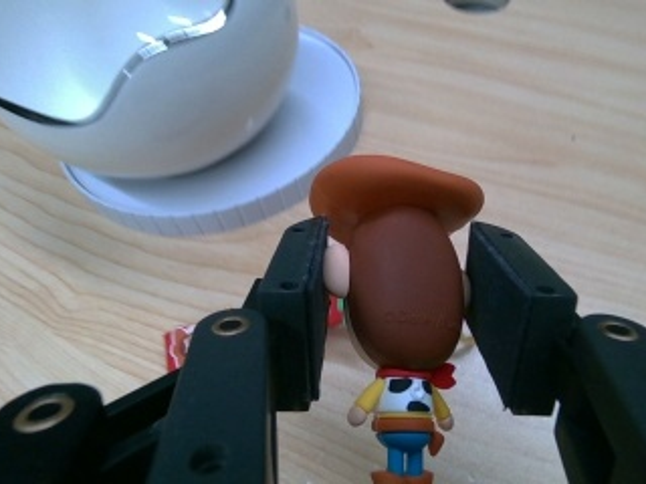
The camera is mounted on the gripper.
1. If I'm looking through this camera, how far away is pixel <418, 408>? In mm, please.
Approx. 77 mm
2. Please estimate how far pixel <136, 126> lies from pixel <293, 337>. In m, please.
Approx. 0.121 m
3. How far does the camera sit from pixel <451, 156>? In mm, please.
Approx. 227 mm
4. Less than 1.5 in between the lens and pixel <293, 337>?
No
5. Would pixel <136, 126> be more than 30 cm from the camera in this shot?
No
